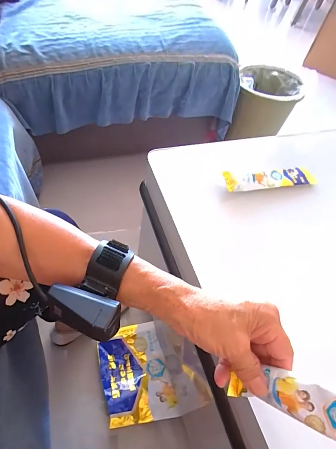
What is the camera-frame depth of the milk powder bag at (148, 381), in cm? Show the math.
Edges: (100, 383), (201, 364)
Actual size parallel to the image plane ≈ 24.9 cm
Apparent size = √((201 - 100)² + (383 - 364)²) = 103 px
Focal length ≈ 280 px
Depth = focal length · actual size / apparent size = 280 · 24.9 / 103 = 67.7 cm
